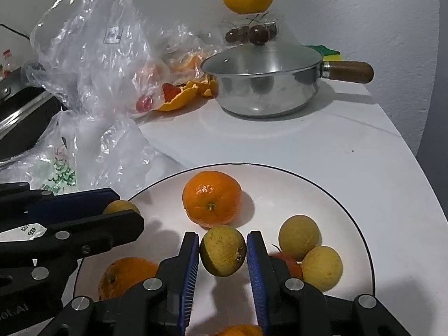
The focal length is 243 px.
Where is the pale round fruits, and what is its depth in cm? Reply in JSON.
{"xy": [305, 248], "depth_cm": 13.0}
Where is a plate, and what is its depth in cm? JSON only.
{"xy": [330, 215], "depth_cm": 13.9}
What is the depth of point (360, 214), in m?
0.165
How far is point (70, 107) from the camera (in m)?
0.402
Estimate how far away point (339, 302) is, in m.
0.070
